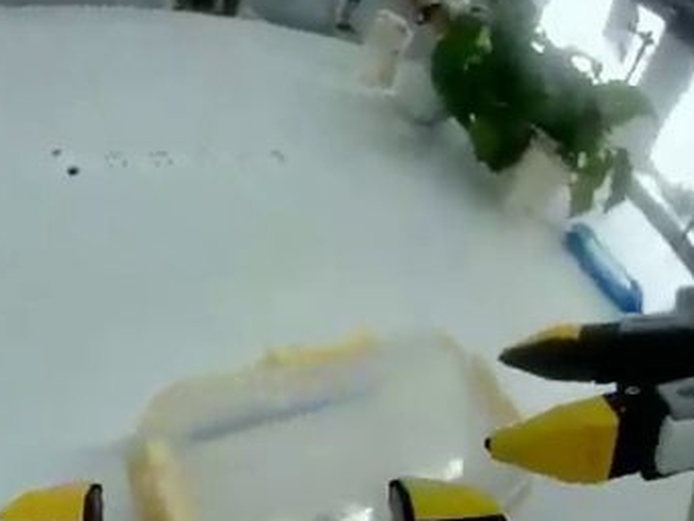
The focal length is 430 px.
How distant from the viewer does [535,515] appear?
0.850 feet

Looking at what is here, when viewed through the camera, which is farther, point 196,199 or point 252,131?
point 252,131

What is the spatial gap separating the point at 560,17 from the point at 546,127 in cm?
568.1

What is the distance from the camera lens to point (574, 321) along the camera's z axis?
0.49 meters

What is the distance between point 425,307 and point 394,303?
3.3 cm

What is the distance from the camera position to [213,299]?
26.9cm

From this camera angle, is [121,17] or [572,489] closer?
[572,489]

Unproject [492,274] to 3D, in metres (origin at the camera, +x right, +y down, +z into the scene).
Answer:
(0.163, 0.014, 0.461)

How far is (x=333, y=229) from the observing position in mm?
383

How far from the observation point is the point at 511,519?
24.8 centimetres

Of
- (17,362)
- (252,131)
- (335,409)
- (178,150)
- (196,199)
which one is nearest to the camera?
(17,362)

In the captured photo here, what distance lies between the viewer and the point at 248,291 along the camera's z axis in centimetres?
28.8

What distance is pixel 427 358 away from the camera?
1.055 feet

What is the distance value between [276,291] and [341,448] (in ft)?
0.39

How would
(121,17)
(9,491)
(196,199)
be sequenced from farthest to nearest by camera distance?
(121,17), (196,199), (9,491)

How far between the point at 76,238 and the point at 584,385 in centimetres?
49.0

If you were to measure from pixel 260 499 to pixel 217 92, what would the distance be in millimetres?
467

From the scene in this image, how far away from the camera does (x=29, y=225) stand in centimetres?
23.8

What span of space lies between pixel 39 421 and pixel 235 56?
0.64 m

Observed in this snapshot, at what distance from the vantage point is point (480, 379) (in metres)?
0.33

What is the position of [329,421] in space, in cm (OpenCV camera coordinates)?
(-0.8, 9.5, 24.5)

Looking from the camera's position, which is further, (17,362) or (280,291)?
(280,291)

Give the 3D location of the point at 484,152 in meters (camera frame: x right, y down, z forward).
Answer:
(0.201, -0.152, 0.586)
